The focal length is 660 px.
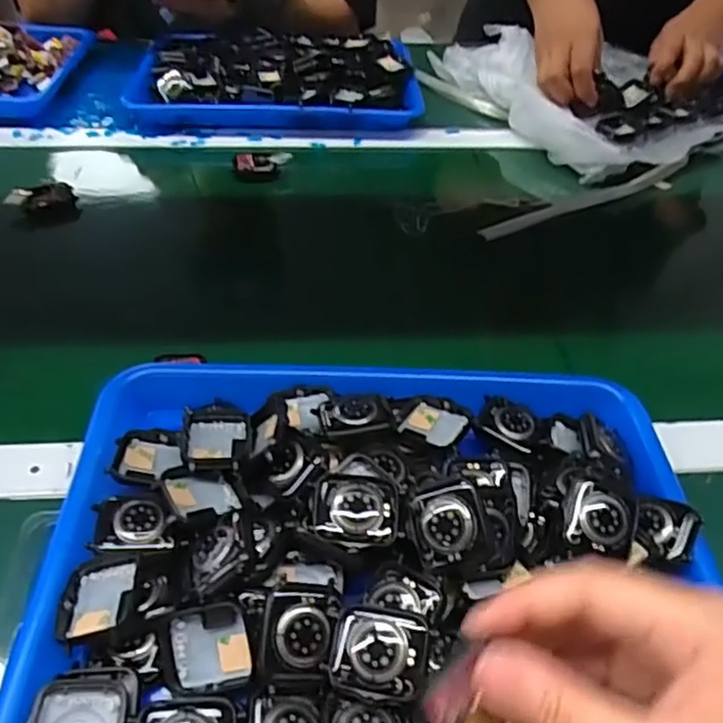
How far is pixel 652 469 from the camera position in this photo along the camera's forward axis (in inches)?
14.98

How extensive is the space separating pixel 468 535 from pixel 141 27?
936 millimetres

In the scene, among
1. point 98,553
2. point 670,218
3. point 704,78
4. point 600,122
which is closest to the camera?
point 98,553

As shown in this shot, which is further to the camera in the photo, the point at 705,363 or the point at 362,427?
the point at 705,363

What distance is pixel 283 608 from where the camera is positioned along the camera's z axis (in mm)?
291

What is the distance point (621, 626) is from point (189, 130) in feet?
2.232

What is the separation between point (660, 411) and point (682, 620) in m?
0.959

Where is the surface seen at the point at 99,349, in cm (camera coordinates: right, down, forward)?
(-74.4, -3.5, 188.3)

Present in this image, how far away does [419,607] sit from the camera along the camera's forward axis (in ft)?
0.969

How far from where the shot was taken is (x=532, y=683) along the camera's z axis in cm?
20.5

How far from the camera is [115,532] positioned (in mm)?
325

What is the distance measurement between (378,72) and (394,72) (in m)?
0.019

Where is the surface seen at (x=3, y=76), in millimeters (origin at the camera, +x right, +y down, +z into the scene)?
(-419, -334, 779)

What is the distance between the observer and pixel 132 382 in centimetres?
39.4

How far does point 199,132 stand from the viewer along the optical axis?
2.403 ft

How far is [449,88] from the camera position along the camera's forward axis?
827 millimetres

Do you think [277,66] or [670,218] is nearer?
[277,66]

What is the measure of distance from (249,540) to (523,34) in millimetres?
743

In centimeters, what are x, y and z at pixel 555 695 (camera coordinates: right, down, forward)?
(5.9, 10.2, 20.2)

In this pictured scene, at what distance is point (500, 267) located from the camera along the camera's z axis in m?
1.295

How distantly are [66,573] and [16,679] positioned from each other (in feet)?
0.158

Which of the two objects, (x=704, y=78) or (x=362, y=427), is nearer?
(x=362, y=427)

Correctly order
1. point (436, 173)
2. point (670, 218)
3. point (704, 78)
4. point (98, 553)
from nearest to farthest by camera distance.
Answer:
point (98, 553) < point (704, 78) < point (670, 218) < point (436, 173)
